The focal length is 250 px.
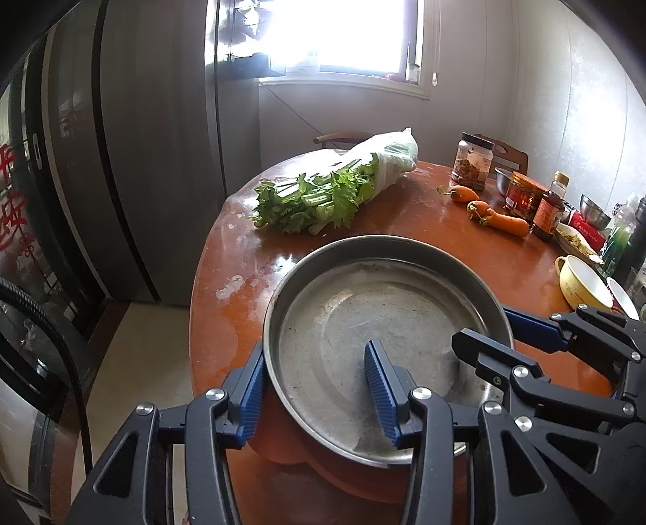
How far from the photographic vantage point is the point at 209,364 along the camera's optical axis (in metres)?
0.157

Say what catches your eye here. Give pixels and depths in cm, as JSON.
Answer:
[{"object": "steel pan", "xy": [383, 309], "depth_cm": 14.9}]

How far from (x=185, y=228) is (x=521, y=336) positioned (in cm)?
97.3

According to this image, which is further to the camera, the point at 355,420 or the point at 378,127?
the point at 378,127

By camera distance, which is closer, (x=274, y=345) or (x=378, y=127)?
(x=274, y=345)

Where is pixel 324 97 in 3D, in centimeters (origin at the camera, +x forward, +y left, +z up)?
(103.6, -2.0, 96.5)

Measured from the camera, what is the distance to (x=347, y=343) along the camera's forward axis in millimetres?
135

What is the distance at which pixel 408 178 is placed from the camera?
0.494 meters

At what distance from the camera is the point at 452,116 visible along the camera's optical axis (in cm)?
104.7

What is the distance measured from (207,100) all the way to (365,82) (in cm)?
89.0

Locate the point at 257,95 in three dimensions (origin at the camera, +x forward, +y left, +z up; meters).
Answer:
(0.960, 0.316, 0.943)

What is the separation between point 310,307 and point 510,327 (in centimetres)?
12.3

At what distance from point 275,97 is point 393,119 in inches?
25.43

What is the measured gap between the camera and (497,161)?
1006 millimetres

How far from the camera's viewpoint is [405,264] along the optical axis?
165 mm

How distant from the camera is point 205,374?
0.151m

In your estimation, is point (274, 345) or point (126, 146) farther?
point (126, 146)

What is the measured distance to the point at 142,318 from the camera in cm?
106.2
